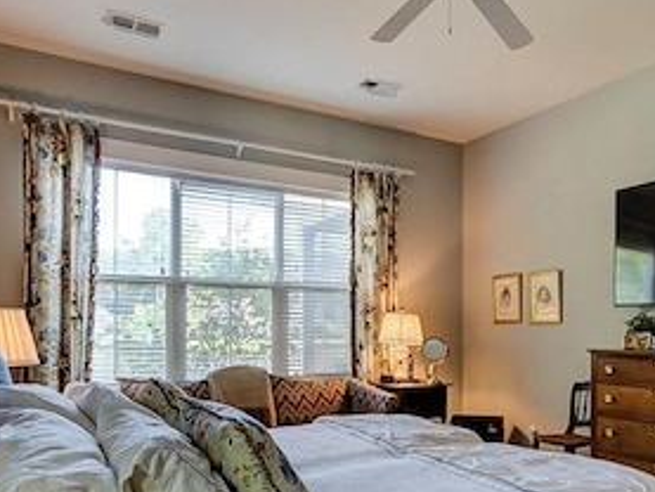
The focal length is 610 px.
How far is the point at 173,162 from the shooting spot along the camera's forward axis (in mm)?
4907

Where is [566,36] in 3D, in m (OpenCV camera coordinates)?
(1.45, -1.24, 3.67)

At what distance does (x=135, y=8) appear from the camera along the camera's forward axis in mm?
3947

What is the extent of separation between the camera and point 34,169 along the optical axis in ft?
14.9

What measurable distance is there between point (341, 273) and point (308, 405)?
1232mm

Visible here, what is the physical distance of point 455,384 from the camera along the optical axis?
552 cm

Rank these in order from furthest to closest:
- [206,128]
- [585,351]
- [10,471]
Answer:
1. [206,128]
2. [585,351]
3. [10,471]

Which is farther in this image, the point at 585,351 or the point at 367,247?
the point at 367,247

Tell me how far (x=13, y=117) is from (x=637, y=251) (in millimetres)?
4061

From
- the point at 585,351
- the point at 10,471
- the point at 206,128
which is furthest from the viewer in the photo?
the point at 206,128

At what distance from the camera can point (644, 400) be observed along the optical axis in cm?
311

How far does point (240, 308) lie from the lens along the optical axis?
5.03 metres

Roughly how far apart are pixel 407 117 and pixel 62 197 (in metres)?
2.57

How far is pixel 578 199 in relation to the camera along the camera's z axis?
4.47m

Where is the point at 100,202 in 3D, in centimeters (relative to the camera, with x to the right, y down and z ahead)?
(-144, -24, 472)

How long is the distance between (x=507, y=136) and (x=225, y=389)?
10.2 ft

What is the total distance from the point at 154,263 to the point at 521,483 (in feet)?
11.9

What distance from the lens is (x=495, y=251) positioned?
5.30m

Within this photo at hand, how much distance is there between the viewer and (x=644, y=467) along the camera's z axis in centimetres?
306

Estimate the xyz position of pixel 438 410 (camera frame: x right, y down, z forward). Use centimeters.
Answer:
(94, 138, 494)

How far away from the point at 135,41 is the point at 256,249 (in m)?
1.59

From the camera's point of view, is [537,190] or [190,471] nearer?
[190,471]
